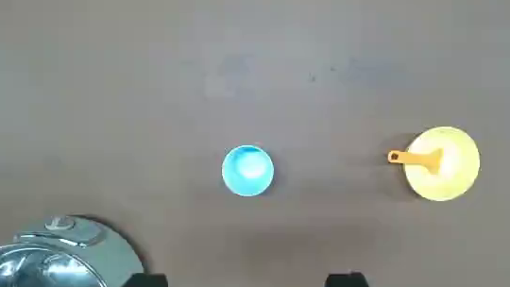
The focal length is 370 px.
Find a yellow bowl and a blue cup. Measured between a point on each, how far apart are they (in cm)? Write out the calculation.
Yellow bowl: pixel (460, 165), depth: about 60.8 cm
Blue cup: pixel (247, 168), depth: about 61.7 cm
Gap in the image plane: about 35.6 cm
Depth gap = 61.7 - 60.8 = 0.9 cm
Distance = sqrt(gap in the image plane^2 + depth gap^2) = sqrt(35.6^2 + 0.9^2) = 35.6 cm
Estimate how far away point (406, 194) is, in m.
0.629
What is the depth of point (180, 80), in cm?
60.5
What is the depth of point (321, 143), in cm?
61.8
